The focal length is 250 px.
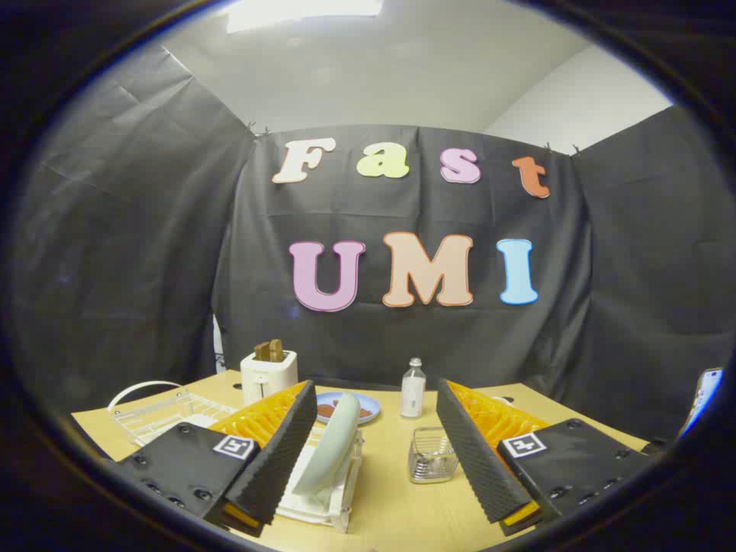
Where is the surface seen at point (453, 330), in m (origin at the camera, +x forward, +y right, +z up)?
(0.908, 0.329, -0.242)

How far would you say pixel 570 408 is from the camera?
0.726 m

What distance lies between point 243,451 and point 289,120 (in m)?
1.869

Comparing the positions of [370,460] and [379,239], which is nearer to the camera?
[370,460]

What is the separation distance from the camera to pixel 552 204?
94.5 centimetres

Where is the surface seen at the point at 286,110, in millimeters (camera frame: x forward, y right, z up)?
(1295, -581, 1308)

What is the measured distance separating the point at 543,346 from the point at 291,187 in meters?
1.366

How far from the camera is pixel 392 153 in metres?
1.027

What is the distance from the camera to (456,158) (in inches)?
39.78

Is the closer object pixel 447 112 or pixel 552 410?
pixel 552 410

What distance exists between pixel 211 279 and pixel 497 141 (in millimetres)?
1577

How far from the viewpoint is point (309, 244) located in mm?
984

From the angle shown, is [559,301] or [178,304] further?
[559,301]

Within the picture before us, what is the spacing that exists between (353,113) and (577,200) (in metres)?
1.519

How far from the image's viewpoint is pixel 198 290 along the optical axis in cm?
86.0

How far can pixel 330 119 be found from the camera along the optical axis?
1.368 m

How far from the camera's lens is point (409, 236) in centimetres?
96.5
